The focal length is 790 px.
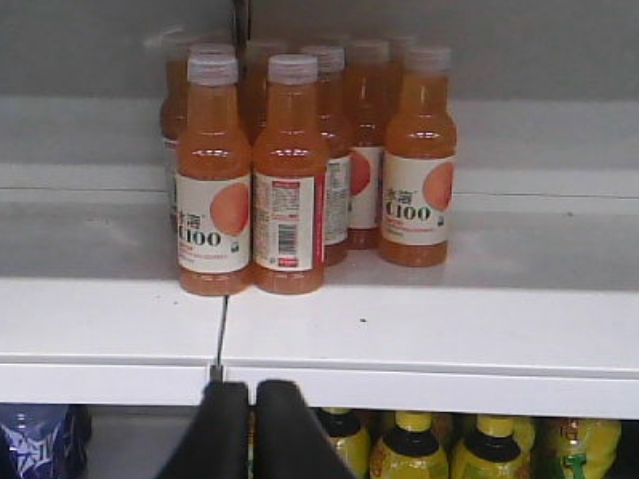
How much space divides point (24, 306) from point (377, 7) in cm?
46.4

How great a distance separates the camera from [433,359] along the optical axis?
0.586m

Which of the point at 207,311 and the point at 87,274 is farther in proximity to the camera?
the point at 87,274

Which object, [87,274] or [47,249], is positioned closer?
[87,274]

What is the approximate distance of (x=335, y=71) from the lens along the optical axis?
67.7 centimetres

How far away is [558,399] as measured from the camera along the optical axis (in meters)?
0.583

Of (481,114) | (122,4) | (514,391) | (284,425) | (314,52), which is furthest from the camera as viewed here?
(481,114)

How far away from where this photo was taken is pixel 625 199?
89.7cm

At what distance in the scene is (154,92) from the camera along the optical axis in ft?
2.754

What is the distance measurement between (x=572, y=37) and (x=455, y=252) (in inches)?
10.27

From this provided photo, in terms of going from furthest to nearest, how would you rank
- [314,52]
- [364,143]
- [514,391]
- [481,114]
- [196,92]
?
[481,114], [364,143], [314,52], [196,92], [514,391]

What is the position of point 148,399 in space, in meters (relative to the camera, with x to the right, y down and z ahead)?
(-0.125, 0.117, 0.569)

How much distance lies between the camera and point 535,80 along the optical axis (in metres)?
0.856

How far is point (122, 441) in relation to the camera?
3.107 ft

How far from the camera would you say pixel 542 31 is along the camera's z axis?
0.838m

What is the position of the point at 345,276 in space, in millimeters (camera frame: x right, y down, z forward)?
(22, 34, 717)

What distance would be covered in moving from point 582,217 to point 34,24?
619 mm

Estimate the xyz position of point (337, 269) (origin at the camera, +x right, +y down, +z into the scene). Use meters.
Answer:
(0.015, 0.028, 0.726)

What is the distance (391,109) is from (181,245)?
23.6 cm

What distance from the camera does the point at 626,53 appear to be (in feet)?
2.783

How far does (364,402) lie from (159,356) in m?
0.153

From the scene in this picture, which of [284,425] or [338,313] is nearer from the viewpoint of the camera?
[284,425]

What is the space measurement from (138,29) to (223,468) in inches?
31.05
